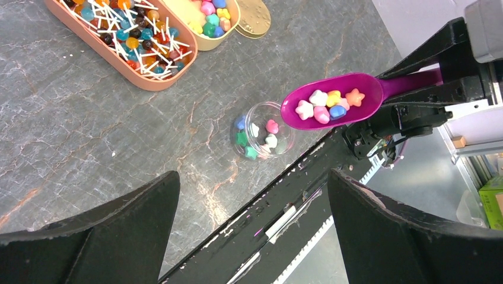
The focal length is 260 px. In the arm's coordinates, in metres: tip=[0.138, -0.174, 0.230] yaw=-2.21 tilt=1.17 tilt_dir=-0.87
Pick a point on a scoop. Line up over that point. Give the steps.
Scoop: pixel (379, 90)
Going straight down, the gripper lands at: (173, 191)
Gap right in the image ≈ 0.191 m
Gap up in the image ≈ 0.112 m
Image right, in the arm's axes = (cos(yaw), sin(yaw)) = (cos(-2.21), sin(-2.21)) = (-0.597, -0.803)
Image up, in the arm's axes = (-sin(yaw), cos(yaw)) = (0.803, -0.597)
Move = gap right × image right + gap up × image up = 0.191 × (-0.597, -0.803) + 0.112 × (0.803, -0.597) = (-0.024, -0.220) m
Target = tip + move = (0.138, -0.174) + (-0.024, -0.220) = (0.114, -0.394) m
Length of the move = √((-0.024)² + (-0.220)²) = 0.221 m
Lined up before the move (within 0.02 m)? 0.221 ≥ 0.02, so no
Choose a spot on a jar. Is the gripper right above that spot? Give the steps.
Jar: pixel (264, 112)
Going straight down, the gripper lands at: (173, 191)
Gap right in the image ≈ 0.144 m
Gap up in the image ≈ 0.135 m
Image right, in the arm's axes = (cos(yaw), sin(yaw)) = (cos(-2.21), sin(-2.21)) = (-0.597, -0.803)
Image up, in the arm's axes = (-sin(yaw), cos(yaw)) = (0.803, -0.597)
Move = gap right × image right + gap up × image up = 0.144 × (-0.597, -0.803) + 0.135 × (0.803, -0.597) = (0.022, -0.196) m
Target = tip + move = (0.138, -0.174) + (0.022, -0.196) = (0.160, -0.370) m
Length of the move = √(0.022² + (-0.196)²) = 0.197 m
Lined up (within 0.02 m)? 0.197 ≥ 0.02, so no
